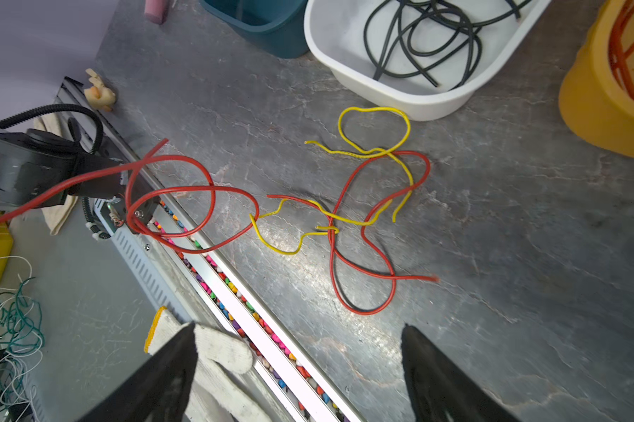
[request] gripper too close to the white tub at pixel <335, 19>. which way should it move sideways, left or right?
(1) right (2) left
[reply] (2)
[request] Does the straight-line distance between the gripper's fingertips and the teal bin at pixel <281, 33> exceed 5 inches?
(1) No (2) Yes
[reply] (2)
